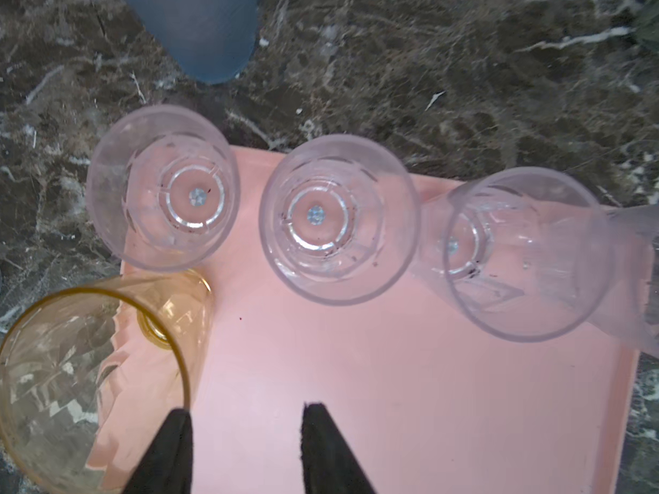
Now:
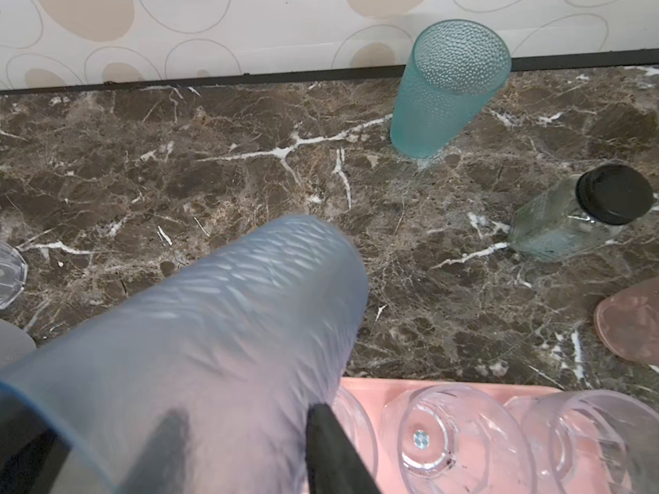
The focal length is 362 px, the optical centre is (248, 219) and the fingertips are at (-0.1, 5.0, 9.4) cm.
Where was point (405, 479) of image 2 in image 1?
[429, 281]
